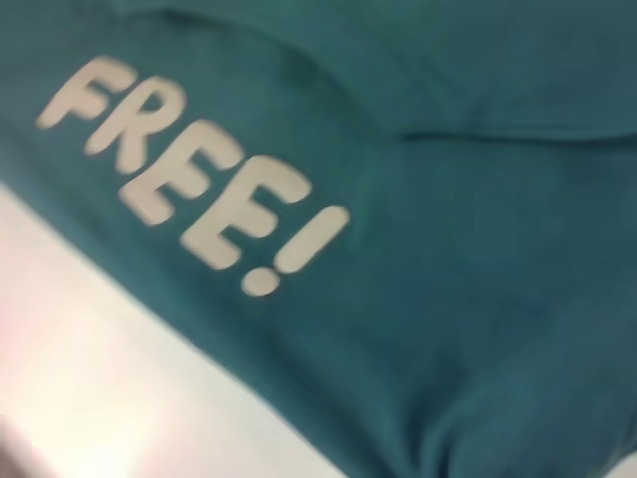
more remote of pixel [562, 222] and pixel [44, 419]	Pixel [44, 419].
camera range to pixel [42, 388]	30.7 centimetres.
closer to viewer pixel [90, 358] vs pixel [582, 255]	Pixel [582, 255].
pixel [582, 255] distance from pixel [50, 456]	25.9 centimetres.
